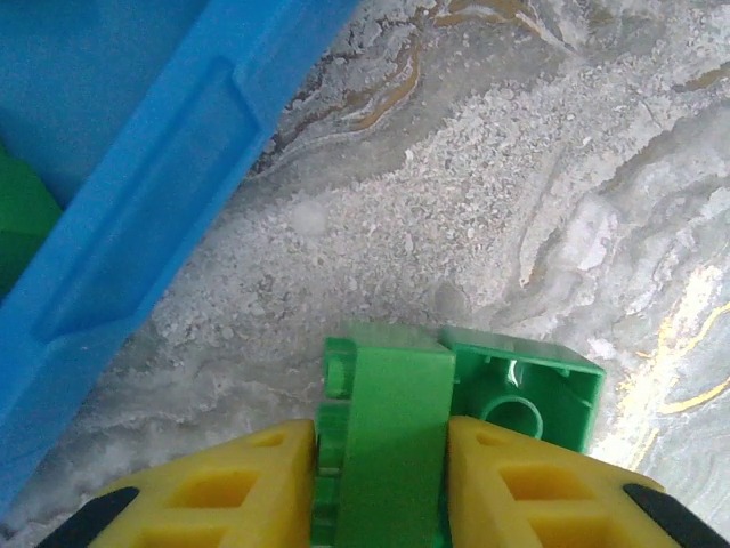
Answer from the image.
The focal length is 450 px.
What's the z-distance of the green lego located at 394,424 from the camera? 8.2cm
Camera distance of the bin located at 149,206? 10.3cm
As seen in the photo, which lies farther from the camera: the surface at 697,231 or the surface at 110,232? The surface at 697,231
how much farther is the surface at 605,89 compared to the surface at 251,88 4.2cm
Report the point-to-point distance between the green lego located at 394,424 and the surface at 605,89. 13.1cm
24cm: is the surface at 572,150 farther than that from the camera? No
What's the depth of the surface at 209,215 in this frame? 12.8cm
